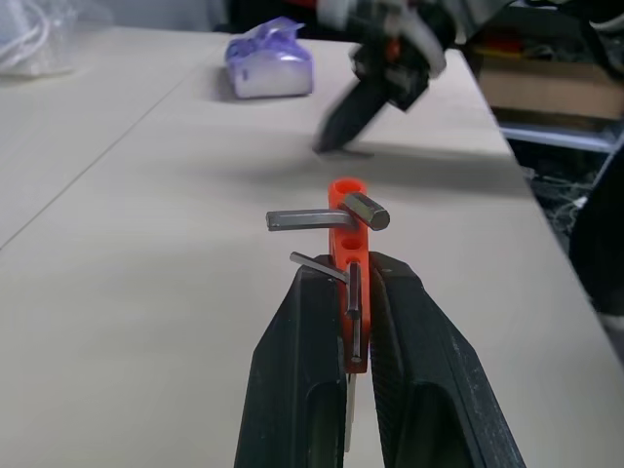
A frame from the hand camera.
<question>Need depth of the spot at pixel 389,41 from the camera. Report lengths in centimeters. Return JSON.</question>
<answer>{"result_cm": 27.4}</answer>
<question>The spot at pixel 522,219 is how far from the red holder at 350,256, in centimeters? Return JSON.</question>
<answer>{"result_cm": 26.8}</answer>
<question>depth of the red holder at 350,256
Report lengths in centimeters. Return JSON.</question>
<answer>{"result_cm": 8.5}</answer>
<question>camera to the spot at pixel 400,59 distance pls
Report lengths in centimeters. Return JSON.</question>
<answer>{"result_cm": 28.0}</answer>
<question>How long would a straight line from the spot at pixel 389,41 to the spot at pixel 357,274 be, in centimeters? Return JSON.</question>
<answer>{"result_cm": 24.7}</answer>
